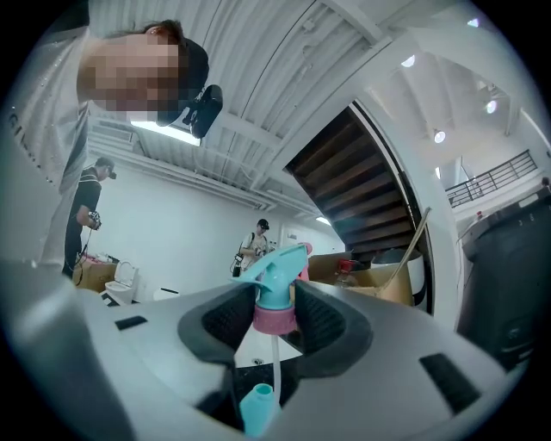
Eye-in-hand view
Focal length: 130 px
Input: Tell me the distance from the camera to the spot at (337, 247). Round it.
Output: Close to 404 cm.
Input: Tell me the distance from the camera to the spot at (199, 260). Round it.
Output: Close to 215 cm.
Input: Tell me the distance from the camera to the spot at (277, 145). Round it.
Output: Close to 161 cm.
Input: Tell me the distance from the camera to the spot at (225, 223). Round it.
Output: Close to 259 cm.
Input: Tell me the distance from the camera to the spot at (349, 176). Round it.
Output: Close to 158 cm.
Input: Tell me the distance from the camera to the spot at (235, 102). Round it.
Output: Close to 124 cm.
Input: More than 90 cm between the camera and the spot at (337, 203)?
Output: yes
